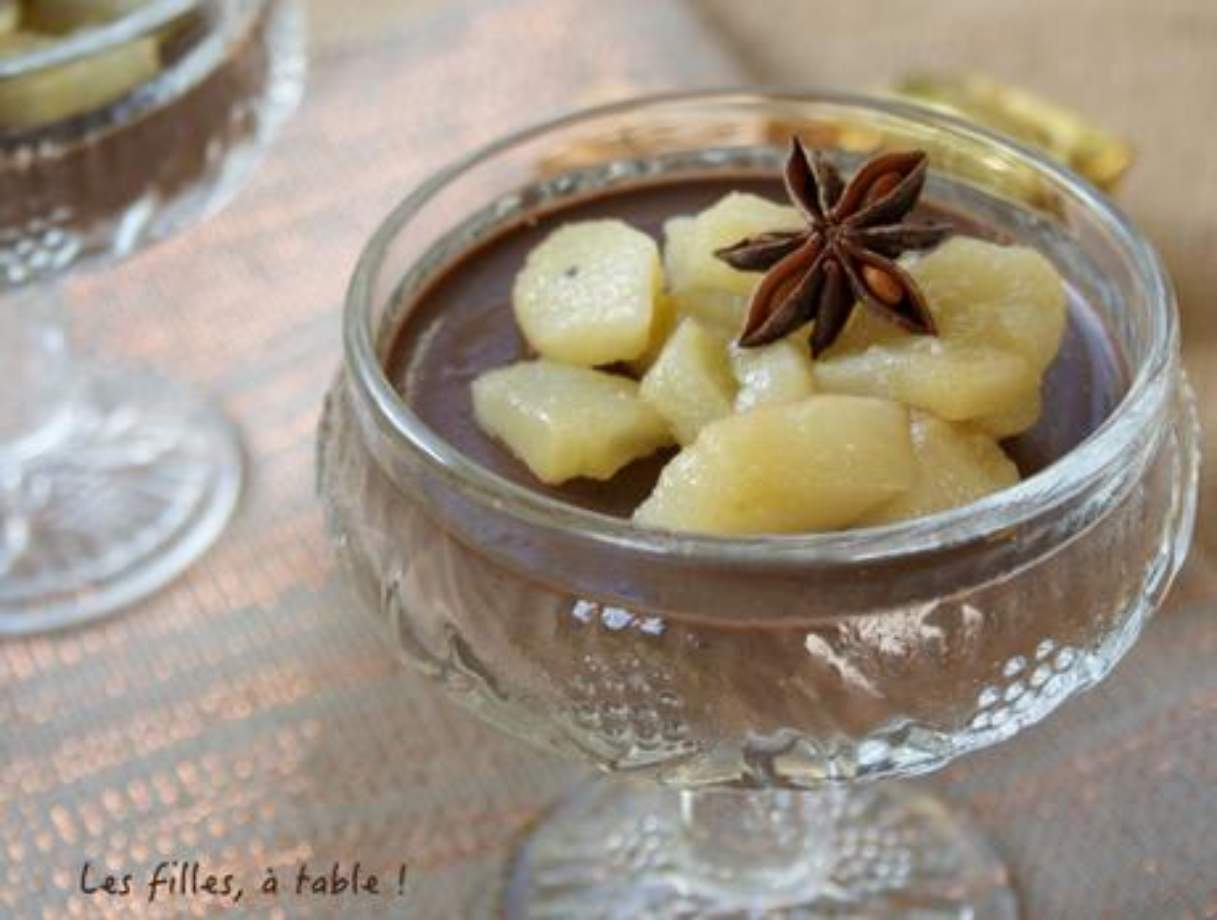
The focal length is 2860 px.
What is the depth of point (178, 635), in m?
0.395
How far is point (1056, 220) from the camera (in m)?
0.339
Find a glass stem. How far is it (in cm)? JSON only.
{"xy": [757, 842], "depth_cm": 36.7}
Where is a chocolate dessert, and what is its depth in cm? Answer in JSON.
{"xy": [493, 339], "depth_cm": 33.0}
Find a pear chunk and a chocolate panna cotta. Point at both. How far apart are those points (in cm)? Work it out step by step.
Pear chunk: at (787, 469), depth ≈ 28.5 cm
Chocolate panna cotta: at (757, 350), depth ≈ 30.5 cm
Difference across the image ≈ 1.3 cm
Depth difference = 30.5 − 28.5 = 2.0 cm
Total distance = √(difference across the image² + depth difference²) = √(1.3² + 2.0²) = 2.4 cm
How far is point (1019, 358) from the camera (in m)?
0.301
